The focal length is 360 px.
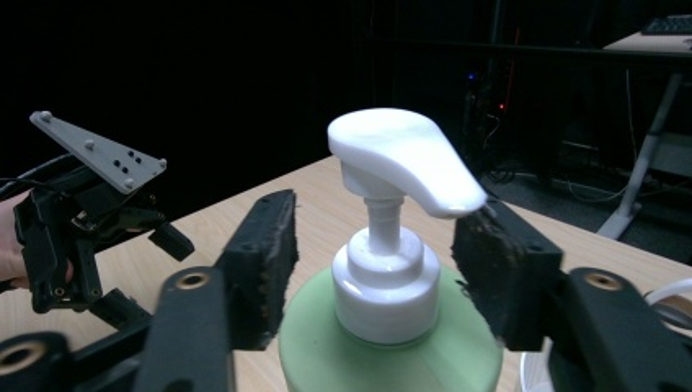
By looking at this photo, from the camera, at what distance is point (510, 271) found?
71mm

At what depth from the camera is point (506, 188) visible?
1836mm

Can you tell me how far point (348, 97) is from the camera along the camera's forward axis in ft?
5.204

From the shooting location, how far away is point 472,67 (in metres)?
1.920

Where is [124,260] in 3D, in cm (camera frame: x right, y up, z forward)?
(-29.2, -8.6, 46.7)

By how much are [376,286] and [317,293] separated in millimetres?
43

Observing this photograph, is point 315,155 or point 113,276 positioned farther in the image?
point 315,155

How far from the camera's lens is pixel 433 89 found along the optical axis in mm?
1546

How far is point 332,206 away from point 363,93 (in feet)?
3.638

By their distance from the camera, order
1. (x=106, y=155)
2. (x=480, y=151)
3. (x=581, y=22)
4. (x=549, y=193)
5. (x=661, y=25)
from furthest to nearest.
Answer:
(x=480, y=151) → (x=549, y=193) → (x=581, y=22) → (x=661, y=25) → (x=106, y=155)

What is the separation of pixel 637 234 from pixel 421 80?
1.067 meters

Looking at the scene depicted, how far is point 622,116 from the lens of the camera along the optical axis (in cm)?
166.2

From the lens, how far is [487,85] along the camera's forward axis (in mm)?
1915

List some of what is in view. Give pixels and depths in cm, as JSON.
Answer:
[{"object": "white pump collar", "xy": [384, 286], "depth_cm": 10.6}]

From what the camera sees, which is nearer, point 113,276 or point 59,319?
point 59,319

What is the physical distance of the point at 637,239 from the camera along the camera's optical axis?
4.524 ft

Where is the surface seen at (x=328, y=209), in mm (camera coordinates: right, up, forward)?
(-25, -22, 546)

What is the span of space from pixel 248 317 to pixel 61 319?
43.4 centimetres
